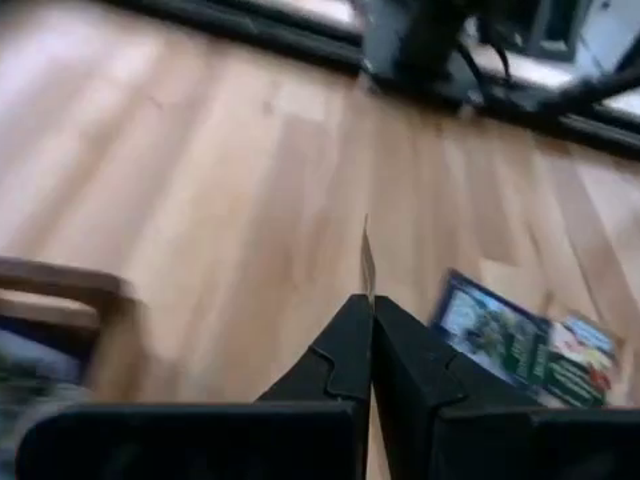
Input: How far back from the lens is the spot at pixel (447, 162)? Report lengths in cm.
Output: 37.9cm
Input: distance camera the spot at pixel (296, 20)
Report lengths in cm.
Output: 44.9cm
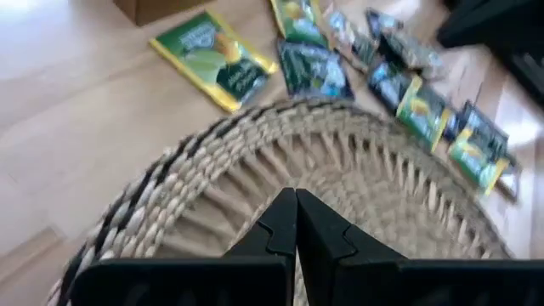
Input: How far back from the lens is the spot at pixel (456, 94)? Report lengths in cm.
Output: 38.3cm
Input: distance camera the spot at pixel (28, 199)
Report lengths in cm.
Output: 12.6cm
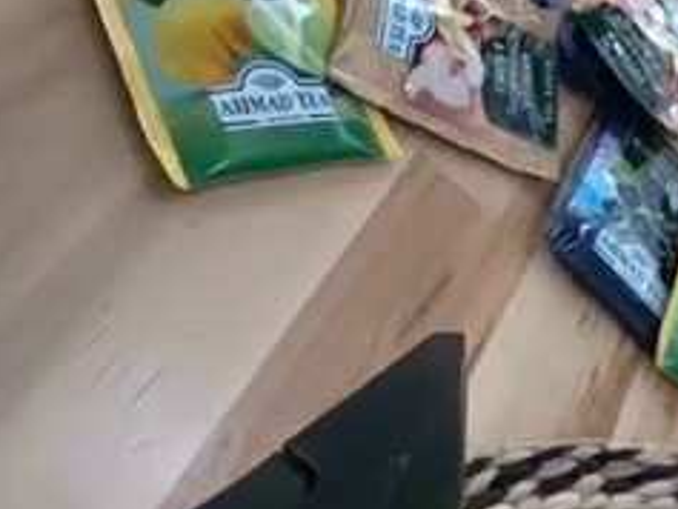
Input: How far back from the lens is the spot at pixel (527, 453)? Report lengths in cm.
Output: 21.4cm
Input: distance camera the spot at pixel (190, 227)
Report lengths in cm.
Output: 20.9cm
